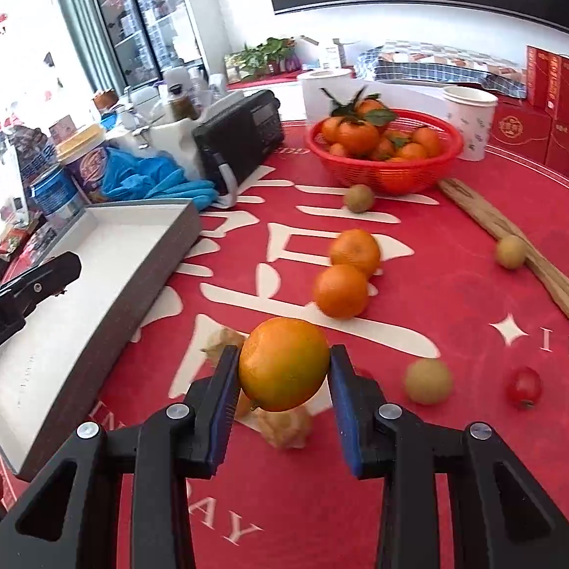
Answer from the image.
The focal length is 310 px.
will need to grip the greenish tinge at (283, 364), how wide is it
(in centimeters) 3.2 cm.
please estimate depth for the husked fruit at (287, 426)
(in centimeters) 13.8 cm.
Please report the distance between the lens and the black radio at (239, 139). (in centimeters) 33.8 cm.
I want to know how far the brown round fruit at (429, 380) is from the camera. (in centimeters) 14.0 cm.
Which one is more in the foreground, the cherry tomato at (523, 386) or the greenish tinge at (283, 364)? The greenish tinge.
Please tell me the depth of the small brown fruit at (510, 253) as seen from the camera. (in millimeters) 183 mm.
